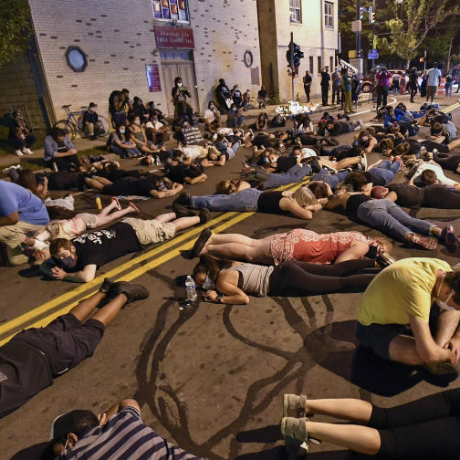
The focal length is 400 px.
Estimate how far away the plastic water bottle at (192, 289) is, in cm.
484.8
